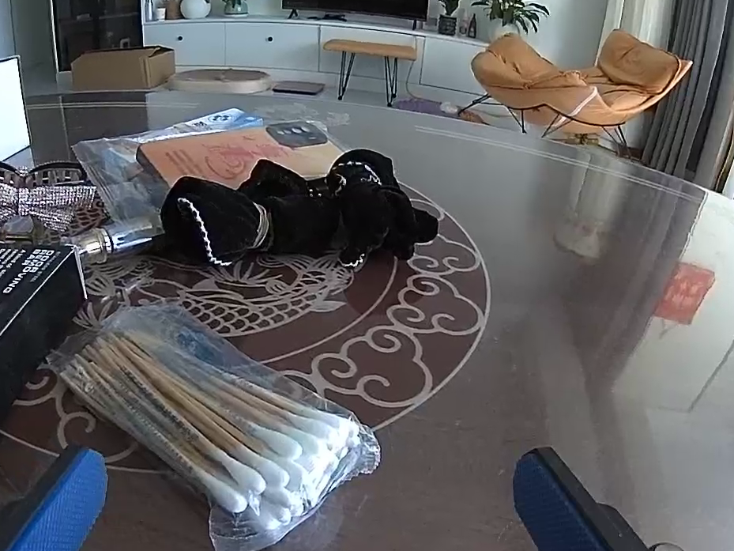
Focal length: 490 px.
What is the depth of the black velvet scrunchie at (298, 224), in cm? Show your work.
True size ~ 13.7 cm
Edge pixels: (162, 230), (411, 203)
Apparent size = sqrt((411 - 162)**2 + (230 - 203)**2) = 250 px
Depth = focal length * true size / apparent size = 490 * 13.7 / 250 = 26.9 cm
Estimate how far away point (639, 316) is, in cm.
25.7
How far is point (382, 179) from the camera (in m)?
0.299
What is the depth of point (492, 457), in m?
0.179
